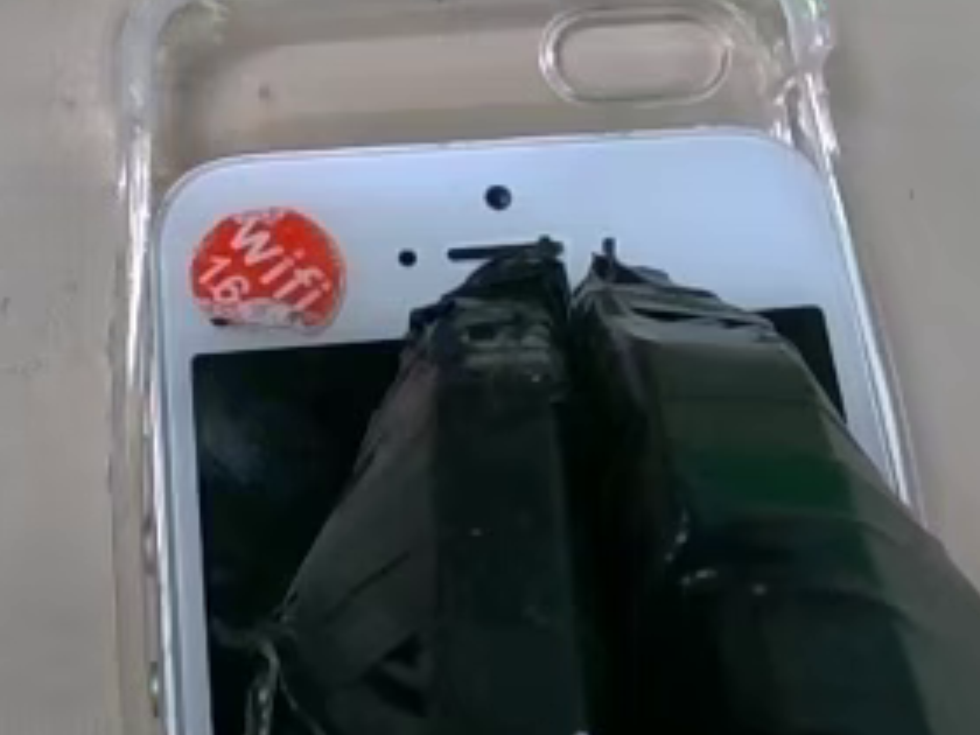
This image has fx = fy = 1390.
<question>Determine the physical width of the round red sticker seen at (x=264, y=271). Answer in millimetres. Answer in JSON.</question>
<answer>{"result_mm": 11}</answer>
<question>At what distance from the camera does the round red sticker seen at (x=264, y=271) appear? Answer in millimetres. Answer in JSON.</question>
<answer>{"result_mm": 103}</answer>
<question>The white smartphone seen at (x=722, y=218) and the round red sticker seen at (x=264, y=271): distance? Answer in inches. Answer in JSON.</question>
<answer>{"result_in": 1.4}</answer>
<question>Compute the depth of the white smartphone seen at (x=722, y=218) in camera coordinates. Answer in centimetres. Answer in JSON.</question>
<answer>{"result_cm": 10.9}</answer>
